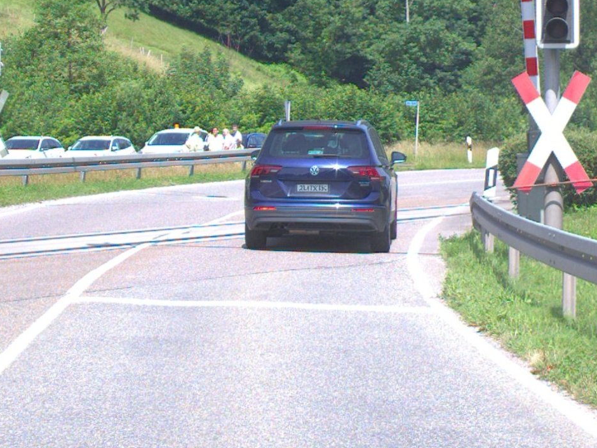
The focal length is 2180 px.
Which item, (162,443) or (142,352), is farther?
(142,352)

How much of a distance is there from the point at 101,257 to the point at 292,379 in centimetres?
1167

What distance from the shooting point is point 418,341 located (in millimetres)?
16195

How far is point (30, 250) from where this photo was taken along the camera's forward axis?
25.8 metres

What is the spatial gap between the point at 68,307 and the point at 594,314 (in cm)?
446

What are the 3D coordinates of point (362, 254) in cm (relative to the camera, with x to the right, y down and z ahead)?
(78, 37, 2662)

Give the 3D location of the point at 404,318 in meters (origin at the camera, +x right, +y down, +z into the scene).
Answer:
(0.90, 0.79, 18.37)

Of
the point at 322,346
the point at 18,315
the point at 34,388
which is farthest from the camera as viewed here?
the point at 18,315

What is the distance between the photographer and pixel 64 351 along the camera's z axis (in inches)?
585

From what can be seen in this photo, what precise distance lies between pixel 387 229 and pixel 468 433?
48.1 feet

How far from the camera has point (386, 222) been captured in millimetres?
25852

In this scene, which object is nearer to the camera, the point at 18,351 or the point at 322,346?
the point at 18,351

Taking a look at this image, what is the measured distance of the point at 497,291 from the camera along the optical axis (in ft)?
65.2

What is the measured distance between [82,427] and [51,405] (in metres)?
0.95

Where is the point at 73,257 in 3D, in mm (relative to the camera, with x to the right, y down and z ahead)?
(-2574, 377, 24872)

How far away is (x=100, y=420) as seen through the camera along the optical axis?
11.4 meters

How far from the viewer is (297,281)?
865 inches

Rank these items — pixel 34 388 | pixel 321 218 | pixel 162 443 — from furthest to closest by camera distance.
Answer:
pixel 321 218
pixel 34 388
pixel 162 443

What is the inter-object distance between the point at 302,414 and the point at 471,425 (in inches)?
36.8

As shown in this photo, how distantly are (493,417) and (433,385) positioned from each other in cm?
149

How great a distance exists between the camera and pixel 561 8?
21946mm

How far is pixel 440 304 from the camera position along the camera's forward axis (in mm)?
19993

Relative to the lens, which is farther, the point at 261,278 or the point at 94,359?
the point at 261,278
